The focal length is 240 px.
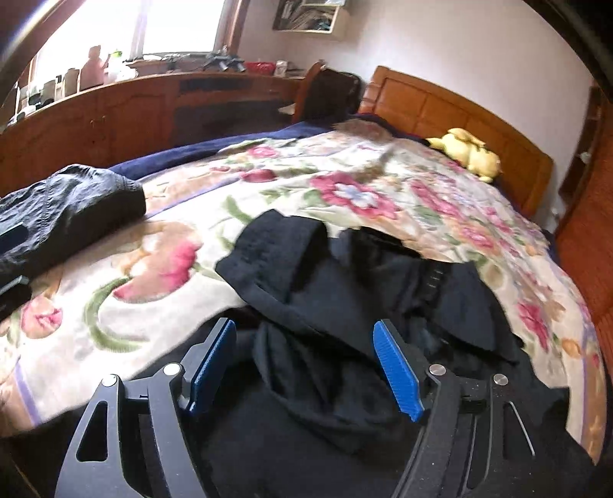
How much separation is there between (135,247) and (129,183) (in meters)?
0.142

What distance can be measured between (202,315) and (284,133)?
83.8 cm

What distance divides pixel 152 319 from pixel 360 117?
5.175ft

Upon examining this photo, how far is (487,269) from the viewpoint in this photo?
44.4 centimetres

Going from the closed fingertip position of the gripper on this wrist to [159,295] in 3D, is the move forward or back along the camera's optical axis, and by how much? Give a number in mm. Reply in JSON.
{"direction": "forward", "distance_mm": 124}

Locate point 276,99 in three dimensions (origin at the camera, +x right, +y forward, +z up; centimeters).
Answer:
(-18.9, 133.6, 107.5)

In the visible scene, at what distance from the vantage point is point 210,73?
883 mm

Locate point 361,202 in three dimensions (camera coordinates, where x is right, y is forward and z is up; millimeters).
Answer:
(126, 526, 132)

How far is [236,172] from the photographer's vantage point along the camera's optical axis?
0.525m

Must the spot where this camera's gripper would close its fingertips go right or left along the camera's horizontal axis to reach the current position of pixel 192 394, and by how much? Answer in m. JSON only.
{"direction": "left", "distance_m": 0.036}

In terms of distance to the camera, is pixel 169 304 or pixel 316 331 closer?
pixel 316 331

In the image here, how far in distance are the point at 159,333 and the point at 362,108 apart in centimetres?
180.3

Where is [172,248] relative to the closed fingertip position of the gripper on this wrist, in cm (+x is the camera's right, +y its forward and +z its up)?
(-19.2, 18.1, 5.5)

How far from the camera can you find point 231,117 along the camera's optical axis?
119.7 centimetres

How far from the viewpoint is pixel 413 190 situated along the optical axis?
69.1cm

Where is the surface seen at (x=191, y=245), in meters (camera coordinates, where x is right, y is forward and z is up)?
(-0.166, 0.324, 0.022)

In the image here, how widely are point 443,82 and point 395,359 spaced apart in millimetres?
1893

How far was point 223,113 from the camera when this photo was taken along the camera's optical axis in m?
1.128

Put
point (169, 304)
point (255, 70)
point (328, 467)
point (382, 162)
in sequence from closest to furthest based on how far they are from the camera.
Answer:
point (328, 467) < point (169, 304) < point (382, 162) < point (255, 70)

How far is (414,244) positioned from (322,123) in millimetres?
957

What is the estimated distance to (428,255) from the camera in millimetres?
424

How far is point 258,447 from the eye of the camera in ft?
0.503

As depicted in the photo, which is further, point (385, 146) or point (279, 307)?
point (385, 146)

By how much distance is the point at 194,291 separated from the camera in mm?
271

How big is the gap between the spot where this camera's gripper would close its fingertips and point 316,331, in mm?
80

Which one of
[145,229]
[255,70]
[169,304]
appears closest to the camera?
[169,304]

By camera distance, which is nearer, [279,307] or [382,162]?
[279,307]
